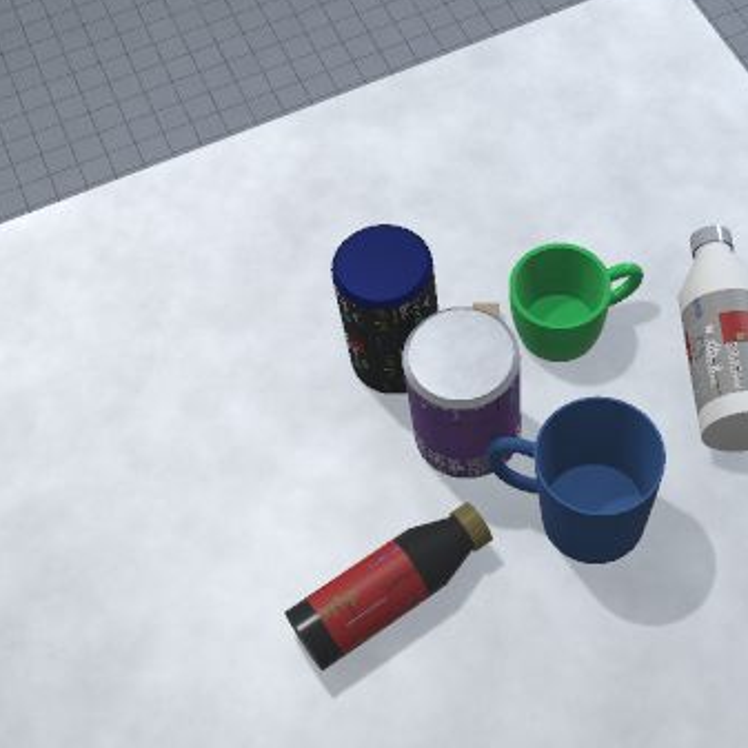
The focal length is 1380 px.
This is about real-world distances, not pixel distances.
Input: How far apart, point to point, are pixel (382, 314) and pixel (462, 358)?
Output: ~2.4 in
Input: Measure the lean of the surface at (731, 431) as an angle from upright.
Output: ~0 deg
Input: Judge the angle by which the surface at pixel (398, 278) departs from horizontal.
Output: ~0 deg
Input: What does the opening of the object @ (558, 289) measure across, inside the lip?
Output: ~2.5 in
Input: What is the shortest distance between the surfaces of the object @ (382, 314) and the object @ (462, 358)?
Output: ~0.4 in
